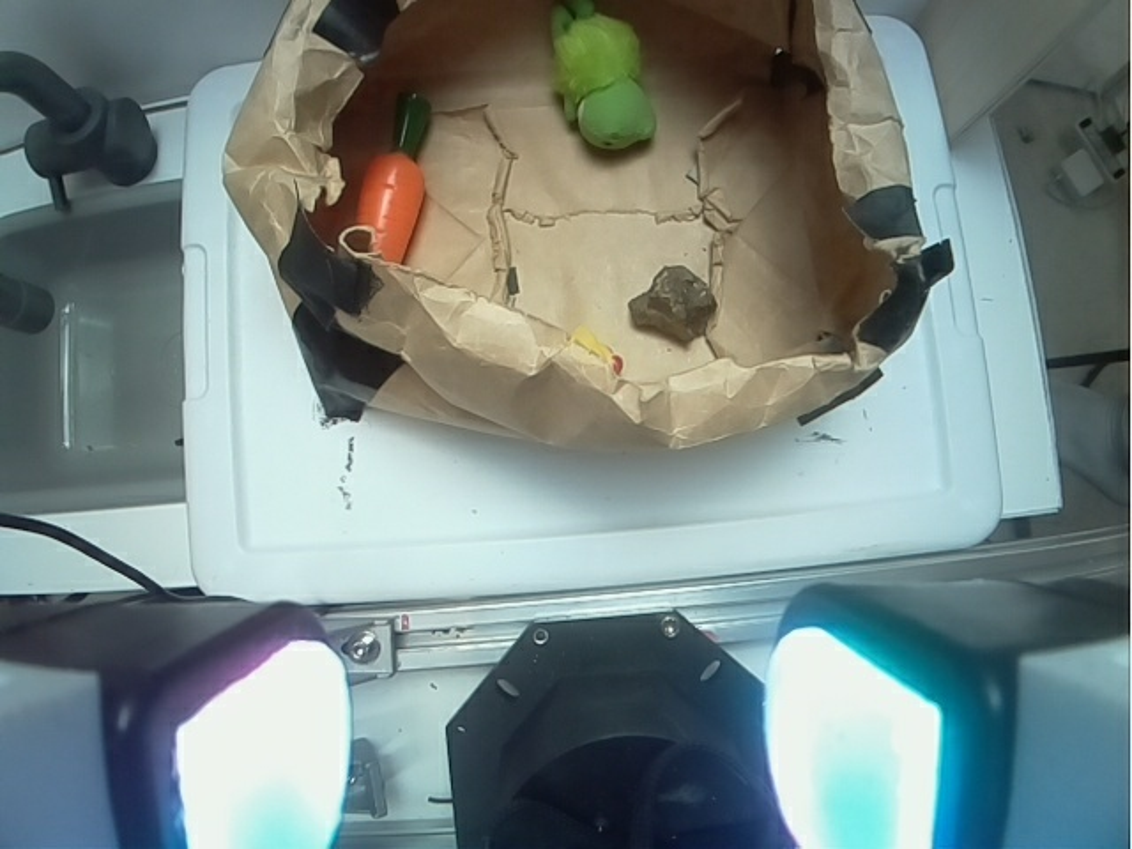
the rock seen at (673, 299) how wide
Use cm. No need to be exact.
4 centimeters
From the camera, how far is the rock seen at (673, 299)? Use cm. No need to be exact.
29 centimeters
